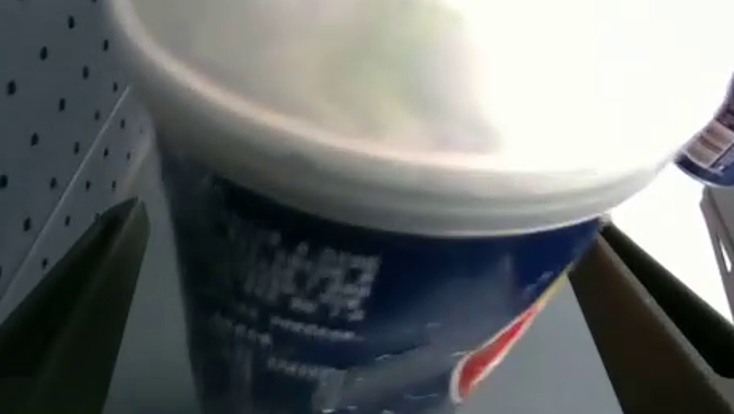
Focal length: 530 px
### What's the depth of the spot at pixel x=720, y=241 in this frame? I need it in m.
Close to 0.555 m.

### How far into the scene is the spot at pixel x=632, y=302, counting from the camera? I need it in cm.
Maybe 9.8 cm.

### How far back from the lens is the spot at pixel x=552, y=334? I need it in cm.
28.4 cm from the camera.

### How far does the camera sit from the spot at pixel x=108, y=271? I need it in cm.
Estimated at 9.6 cm.

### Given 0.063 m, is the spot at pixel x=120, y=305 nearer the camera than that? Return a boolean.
false

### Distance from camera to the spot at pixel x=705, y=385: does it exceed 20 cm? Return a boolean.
false

